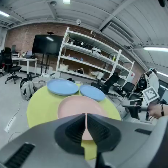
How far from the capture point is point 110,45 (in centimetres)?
208.7

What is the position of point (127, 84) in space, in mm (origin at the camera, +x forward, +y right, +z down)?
(1949, 1863, -19)

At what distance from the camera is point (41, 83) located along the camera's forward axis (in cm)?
100.4

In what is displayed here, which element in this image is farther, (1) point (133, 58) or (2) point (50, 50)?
(1) point (133, 58)

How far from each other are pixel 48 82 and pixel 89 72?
1.796 m

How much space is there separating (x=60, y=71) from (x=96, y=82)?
1751mm

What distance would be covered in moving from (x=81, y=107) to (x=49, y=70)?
2.515 metres

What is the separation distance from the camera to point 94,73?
1858 mm

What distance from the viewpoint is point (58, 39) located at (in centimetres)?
142.7

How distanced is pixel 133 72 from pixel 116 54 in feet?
7.040

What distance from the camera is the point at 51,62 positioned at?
207.7cm

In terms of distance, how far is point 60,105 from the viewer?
220 millimetres

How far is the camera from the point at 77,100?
31.7cm

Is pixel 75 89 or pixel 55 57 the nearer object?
pixel 75 89

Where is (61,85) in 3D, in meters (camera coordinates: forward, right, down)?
(0.451, -0.195, 0.011)

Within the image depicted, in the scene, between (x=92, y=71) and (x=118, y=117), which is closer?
(x=118, y=117)

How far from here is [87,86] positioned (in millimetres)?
555
